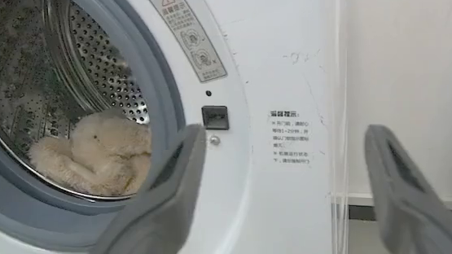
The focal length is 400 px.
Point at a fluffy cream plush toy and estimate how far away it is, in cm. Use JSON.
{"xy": [96, 163], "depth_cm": 57.0}
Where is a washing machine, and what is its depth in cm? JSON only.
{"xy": [107, 2], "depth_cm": 33.0}
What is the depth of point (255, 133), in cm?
33.0
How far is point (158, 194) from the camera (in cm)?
8.7
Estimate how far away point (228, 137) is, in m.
0.360
